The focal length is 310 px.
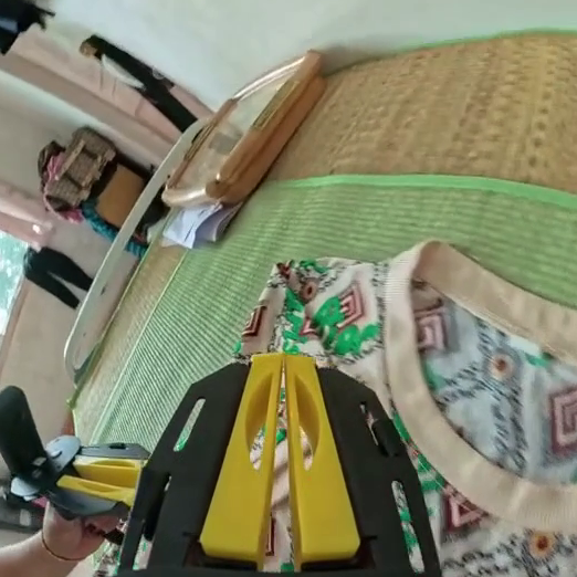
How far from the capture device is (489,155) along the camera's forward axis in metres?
0.240

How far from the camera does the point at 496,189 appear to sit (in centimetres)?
22.0

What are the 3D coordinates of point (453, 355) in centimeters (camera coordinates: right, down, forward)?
(10.9, 3.9, 18.3)

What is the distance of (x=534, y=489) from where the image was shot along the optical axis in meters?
0.111

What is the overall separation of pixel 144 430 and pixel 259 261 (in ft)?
1.072

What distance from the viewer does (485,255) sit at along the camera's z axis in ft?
0.665

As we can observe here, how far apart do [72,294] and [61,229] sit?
71.2 cm

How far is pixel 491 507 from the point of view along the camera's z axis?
0.395ft

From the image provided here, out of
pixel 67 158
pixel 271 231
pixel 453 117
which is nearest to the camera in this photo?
pixel 453 117

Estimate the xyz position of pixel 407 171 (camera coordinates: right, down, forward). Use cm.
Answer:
(11.8, -12.2, 29.9)

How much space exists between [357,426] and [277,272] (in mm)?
264

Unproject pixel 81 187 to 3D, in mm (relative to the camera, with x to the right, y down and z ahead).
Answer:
(-1483, -822, 1967)

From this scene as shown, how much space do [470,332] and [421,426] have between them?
6.9 cm

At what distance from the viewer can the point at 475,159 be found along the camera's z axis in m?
0.248

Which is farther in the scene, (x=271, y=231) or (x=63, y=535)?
(x=271, y=231)

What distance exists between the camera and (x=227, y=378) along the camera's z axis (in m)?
0.097

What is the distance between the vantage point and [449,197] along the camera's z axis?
249 millimetres

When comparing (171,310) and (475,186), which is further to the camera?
(171,310)

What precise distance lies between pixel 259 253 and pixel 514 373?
32.4 cm

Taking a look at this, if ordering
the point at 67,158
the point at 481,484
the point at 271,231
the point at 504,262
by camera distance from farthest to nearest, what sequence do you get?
the point at 67,158 → the point at 271,231 → the point at 504,262 → the point at 481,484

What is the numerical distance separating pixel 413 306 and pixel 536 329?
87 millimetres

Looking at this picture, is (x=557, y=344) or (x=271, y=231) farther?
(x=271, y=231)

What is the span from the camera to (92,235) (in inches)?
113.34
